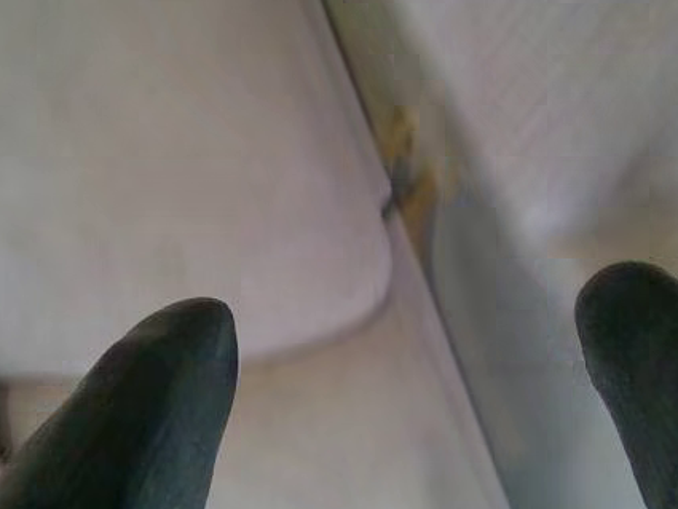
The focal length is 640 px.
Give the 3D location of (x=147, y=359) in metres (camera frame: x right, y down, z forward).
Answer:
(-0.023, 0.013, 0.079)

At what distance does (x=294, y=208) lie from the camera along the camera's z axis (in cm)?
33.2

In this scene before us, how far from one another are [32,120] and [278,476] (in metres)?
0.27

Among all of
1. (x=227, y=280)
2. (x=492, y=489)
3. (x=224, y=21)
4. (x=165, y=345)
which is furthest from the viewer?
(x=492, y=489)

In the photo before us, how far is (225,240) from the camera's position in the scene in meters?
0.34

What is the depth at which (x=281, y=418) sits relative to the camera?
408mm

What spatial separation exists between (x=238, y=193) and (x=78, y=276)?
14.1 centimetres

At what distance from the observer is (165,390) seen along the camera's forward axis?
0.07 m

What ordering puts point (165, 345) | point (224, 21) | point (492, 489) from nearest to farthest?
1. point (165, 345)
2. point (224, 21)
3. point (492, 489)

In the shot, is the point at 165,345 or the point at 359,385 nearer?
the point at 165,345

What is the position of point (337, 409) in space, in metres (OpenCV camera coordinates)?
(-0.001, 0.095, 0.397)

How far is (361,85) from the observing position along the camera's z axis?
1.062ft

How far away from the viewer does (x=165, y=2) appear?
0.27m

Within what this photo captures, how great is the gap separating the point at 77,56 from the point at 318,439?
259 mm

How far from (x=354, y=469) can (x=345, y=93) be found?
0.774ft

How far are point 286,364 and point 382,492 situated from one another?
4.42 inches

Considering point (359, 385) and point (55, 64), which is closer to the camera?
point (55, 64)

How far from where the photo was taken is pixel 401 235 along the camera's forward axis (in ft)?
1.21

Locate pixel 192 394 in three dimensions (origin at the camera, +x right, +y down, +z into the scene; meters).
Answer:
(-0.018, 0.017, 0.079)

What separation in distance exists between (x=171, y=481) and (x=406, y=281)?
0.32 metres

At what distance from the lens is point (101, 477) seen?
0.201ft

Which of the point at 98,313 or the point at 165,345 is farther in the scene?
the point at 98,313

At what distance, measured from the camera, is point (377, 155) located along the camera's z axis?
348mm
